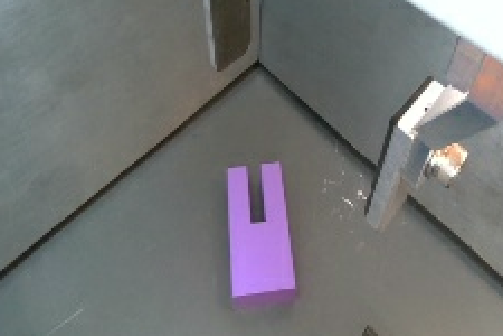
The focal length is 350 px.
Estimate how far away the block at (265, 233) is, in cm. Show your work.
Physical span: about 4.8 cm
Edges: (230, 237), (286, 231)
Apparent span = sqrt((286 - 230)^2 + (237 - 231)^2) = 56 px
Depth = focal length * physical span / apparent span = 350 * 4.8 / 56 = 30.0 cm
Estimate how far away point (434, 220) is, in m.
0.332
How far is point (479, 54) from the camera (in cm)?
8.9
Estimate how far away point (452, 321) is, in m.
0.288
